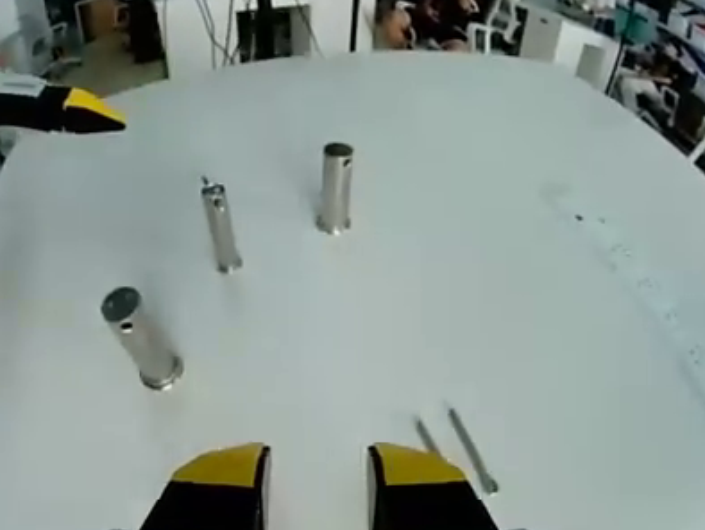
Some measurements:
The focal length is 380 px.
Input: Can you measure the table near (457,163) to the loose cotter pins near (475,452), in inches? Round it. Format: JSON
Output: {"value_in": 11}
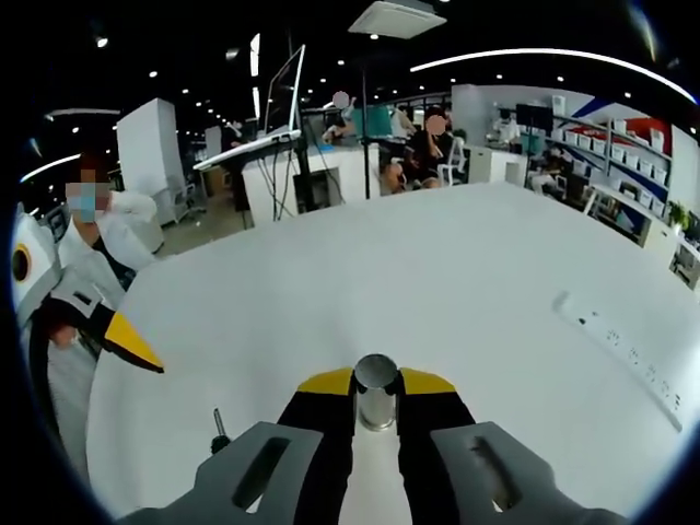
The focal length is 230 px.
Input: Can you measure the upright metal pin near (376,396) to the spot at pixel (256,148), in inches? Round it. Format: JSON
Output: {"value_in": 21}
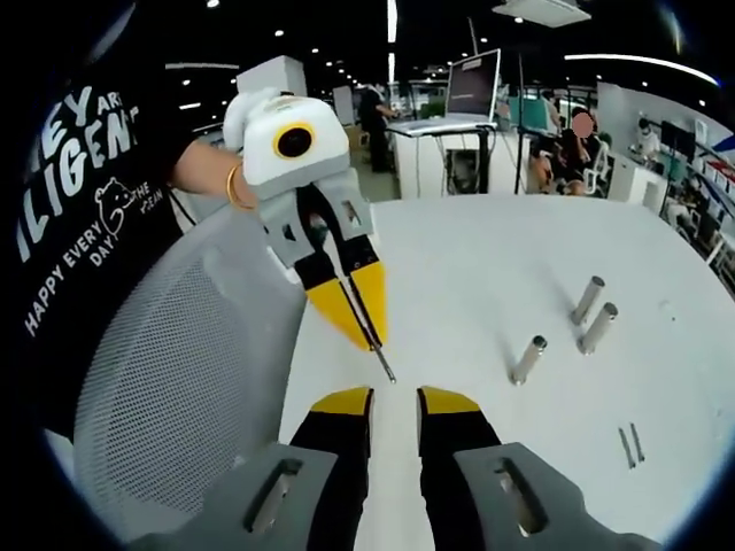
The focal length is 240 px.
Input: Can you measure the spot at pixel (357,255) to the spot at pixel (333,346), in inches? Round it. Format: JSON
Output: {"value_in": 6}
